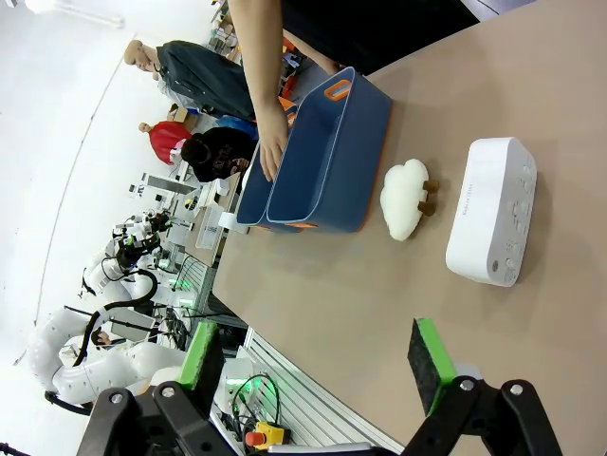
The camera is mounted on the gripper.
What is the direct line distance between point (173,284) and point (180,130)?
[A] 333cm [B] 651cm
A
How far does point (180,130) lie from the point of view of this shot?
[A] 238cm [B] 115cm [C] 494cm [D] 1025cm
C
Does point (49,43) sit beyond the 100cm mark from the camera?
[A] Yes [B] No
A
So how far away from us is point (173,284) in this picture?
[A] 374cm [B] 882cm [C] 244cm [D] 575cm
C
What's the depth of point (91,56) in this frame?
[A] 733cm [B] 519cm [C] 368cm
C
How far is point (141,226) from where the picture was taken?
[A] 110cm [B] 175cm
A
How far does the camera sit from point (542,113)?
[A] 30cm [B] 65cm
A
